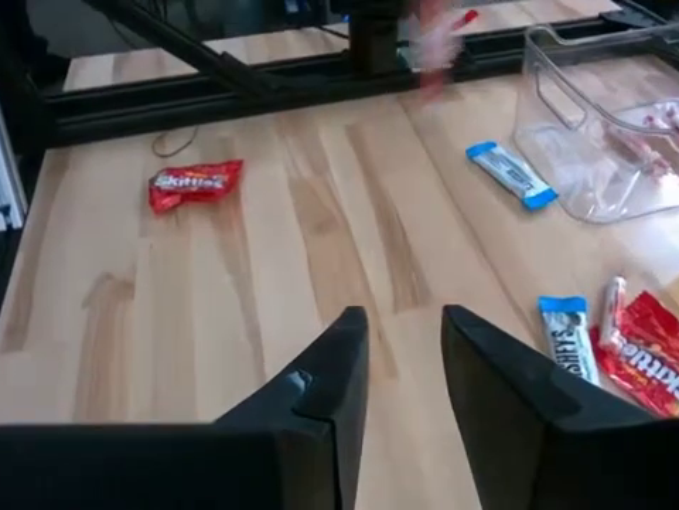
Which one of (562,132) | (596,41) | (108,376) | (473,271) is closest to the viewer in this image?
(108,376)

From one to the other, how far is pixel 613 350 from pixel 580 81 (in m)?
0.365

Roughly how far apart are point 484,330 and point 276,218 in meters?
0.332

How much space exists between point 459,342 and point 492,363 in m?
0.016

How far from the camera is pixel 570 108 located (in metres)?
0.348

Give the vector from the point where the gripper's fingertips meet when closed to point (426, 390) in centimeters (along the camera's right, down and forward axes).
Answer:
(3.9, 7.1, 19.2)

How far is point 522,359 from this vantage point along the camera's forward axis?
75 millimetres

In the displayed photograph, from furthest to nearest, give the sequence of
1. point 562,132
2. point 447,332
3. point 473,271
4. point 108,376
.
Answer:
point 562,132 > point 473,271 > point 108,376 > point 447,332

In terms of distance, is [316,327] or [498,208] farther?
[498,208]

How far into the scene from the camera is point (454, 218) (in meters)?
0.394

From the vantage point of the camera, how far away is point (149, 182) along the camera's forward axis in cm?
43.1

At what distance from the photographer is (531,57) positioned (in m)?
0.385

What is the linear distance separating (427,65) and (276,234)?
27.8 cm

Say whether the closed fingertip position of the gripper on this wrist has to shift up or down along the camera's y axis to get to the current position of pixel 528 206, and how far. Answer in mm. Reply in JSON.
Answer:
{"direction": "up", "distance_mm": 60}

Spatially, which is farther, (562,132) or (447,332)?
(562,132)

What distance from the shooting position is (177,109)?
49.3 cm

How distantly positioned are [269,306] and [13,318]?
18.9cm

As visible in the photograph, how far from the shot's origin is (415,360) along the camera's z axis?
31.4cm

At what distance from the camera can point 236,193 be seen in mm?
430

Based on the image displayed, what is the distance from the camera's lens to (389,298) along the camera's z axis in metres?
0.347

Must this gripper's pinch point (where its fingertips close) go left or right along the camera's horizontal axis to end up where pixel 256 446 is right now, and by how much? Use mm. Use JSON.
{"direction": "left", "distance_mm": 24}

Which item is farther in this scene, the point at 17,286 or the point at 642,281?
the point at 17,286

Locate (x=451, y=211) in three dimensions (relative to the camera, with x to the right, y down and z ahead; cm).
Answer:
(9.9, -3.8, 40.1)

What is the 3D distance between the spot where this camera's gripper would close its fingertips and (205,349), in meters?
0.253

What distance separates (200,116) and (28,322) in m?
0.256

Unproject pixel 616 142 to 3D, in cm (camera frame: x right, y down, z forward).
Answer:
(27.3, -11.1, 43.4)

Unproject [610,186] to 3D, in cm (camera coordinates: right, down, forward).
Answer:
(24.8, -6.3, 40.4)
